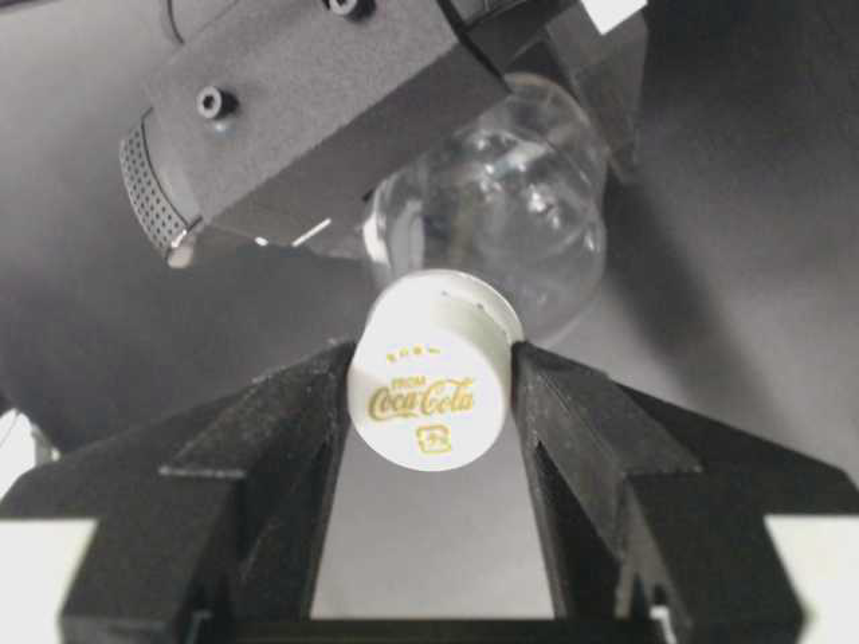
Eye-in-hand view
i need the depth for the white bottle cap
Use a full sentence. The photo places the white bottle cap at a depth of 170 mm.
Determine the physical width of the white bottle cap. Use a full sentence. The true width of the white bottle cap is 31 mm.
